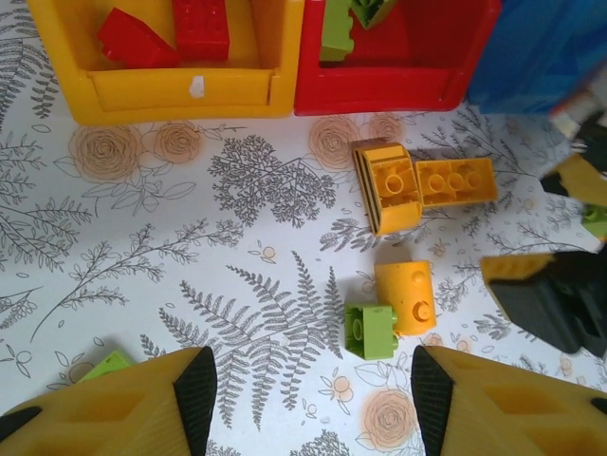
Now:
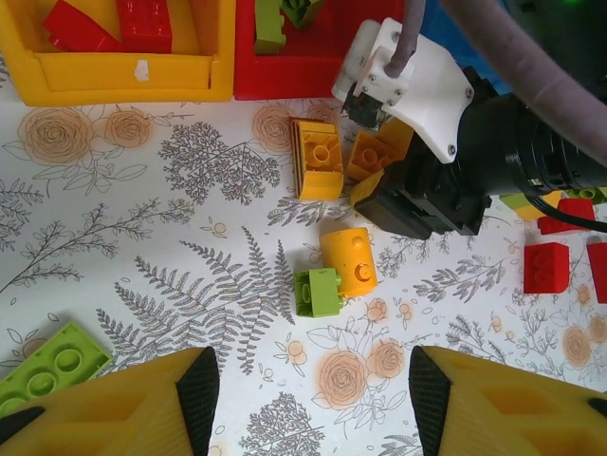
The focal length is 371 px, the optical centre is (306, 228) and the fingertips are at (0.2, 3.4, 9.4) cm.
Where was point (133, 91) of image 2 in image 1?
[187, 109]
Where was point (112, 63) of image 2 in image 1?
[167, 80]
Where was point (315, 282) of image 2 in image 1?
[369, 321]
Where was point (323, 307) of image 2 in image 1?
[377, 349]
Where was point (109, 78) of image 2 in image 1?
[162, 95]
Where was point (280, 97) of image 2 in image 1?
[344, 112]
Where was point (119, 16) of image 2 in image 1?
[174, 21]
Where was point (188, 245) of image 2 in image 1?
[235, 270]
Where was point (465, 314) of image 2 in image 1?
[530, 355]
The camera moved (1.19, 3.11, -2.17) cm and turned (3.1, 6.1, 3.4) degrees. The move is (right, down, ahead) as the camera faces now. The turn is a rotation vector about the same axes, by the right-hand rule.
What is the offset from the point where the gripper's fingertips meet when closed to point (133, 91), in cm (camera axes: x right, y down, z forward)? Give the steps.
In image 1: (187, 109)
Lens distortion: small
Corrected for the turn = (187, 109) rotated by (-3.1, -6.1, -3.4) degrees = (137, 135)
Shift in y = 135 - 91 = 44 px
Pixels from centre = 135 - 228 = -93 px
Depth = (focal length × move down - pixels from centre × move ahead) / shift = (371 × 3.11 - (-93) × (-2.17)) / 44 = (1153.81 - 201.81) / 44 = 952 / 44 = 21.6 cm
Right of the camera ≈ -10.2 cm
Down from the camera ≈ -8.0 cm
From the fingertips = (right, down, depth) - fingertips = (-10.2, -8.0, 21.6) - (0.2, 3.4, 9.4) = (-10.4, -11.4, 12.2) cm
Between the fingers? no
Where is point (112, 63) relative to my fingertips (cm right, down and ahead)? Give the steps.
In image 1: (167, 80)
Lens distortion: small
Corrected for the turn = (167, 80) rotated by (-3.1, -6.1, -3.4) degrees = (115, 106)
Shift in y = 106 - 63 = 43 px
Pixels from centre = 106 - 228 = -122 px
Depth = (focal length × move down - pixels from centre × move ahead) / shift = (371 × 3.11 - (-122) × (-2.17)) / 43 = (1153.81 - 264.74) / 43 = 889.07 / 43 = 20.7 cm
Right of the camera ≈ -11.0 cm
Down from the camera ≈ -9.3 cm
From the fingertips = (right, down, depth) - fingertips = (-11.0, -9.3, 20.7) - (0.2, 3.4, 9.4) = (-11.2, -12.7, 11.3) cm
Between the fingers? no
